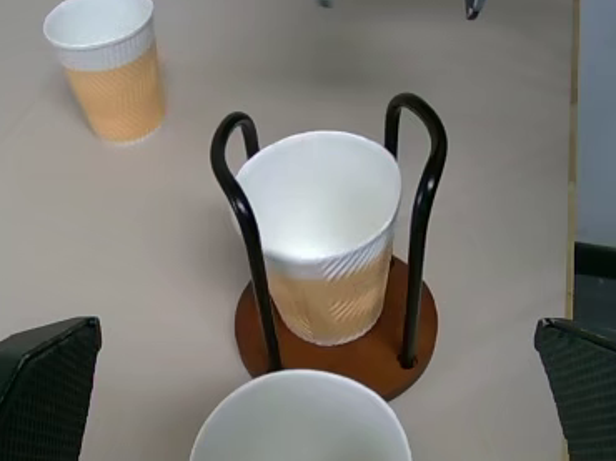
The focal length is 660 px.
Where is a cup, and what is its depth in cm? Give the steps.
Location: (112, 55)
Edges: (66, 72), (156, 60)
Apparent size = sqrt((156 - 66)^2 + (72 - 60)^2) = 91 px
Actual size ≈ 5.9 cm
Distance = focal length * actual size / apparent size = 660 * 5.9 / 91 = 42.8 cm
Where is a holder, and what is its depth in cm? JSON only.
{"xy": [390, 355], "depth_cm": 32.7}
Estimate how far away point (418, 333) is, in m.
0.333
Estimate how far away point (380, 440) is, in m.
0.240
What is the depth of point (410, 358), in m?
0.316
